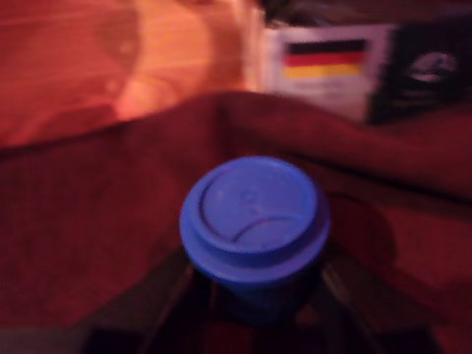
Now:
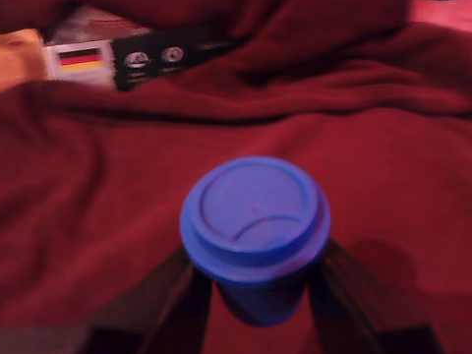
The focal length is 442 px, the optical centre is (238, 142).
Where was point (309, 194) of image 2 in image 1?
moved
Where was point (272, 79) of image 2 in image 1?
out of view
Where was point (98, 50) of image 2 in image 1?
[365, 44]
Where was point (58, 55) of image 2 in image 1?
[287, 48]
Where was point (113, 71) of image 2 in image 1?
[377, 84]
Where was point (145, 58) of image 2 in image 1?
[450, 66]
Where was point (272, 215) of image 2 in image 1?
moved
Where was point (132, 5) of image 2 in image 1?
out of view
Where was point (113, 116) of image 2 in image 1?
[363, 175]
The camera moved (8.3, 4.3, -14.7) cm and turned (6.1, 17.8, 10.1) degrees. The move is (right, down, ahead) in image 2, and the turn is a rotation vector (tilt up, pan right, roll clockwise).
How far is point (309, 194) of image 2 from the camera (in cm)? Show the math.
Same point in image 1: it moved, so can't triangulate
Depth by eye ≈ 9.5 cm
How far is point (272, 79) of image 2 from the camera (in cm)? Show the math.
Same point in image 1: out of view, so can't triangulate
Depth by eye ≈ 33.7 cm
